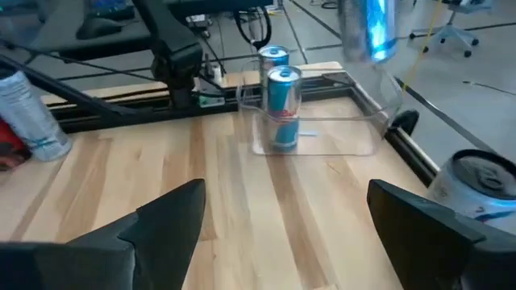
Straight-line distance, gripper fingertips to the silver-blue can near <284, 75>, in inches? Round it. Don't use digits. Answer: twelve inches
